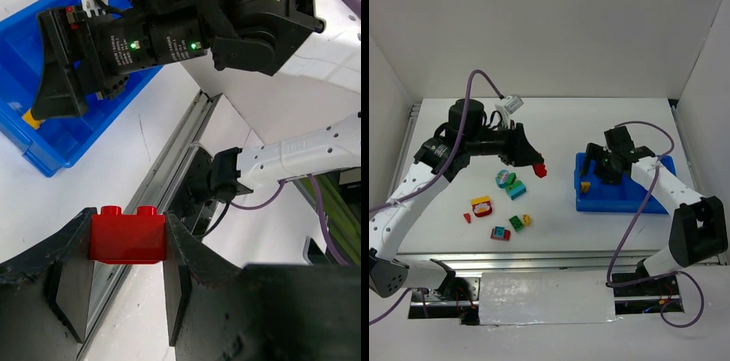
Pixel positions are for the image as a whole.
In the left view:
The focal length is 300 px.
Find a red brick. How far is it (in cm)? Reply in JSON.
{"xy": [128, 234], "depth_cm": 12.7}
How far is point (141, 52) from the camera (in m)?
0.298
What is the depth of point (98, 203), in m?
0.515
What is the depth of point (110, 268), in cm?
51.5
